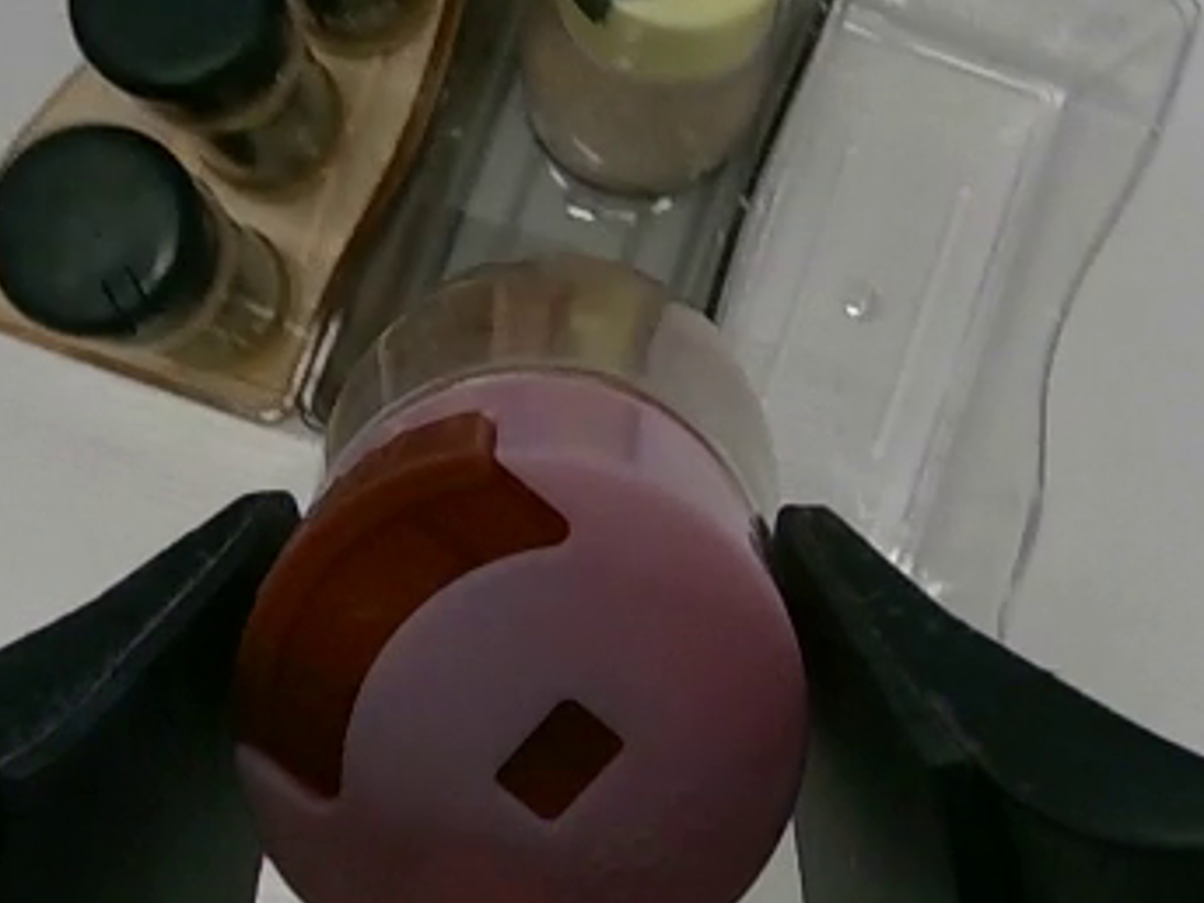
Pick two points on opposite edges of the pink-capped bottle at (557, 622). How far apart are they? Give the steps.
Actual span ≈ 4.4 cm
Edges: (239, 660), (778, 597)
Span in the image = √((778 - 239)² + (660 - 597)²) = 543 px
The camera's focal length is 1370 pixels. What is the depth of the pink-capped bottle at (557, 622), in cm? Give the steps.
Distance from the camera = focal length × actual span / span in the image = 1370 × 4.4 / 543 = 11.1 cm
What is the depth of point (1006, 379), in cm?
36.6
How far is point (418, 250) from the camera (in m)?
0.355
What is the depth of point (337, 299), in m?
0.345
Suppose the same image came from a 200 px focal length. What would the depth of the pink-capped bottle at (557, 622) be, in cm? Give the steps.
Distance from the camera = focal length × actual span / span in the image = 200 × 4.4 / 543 = 1.6 cm
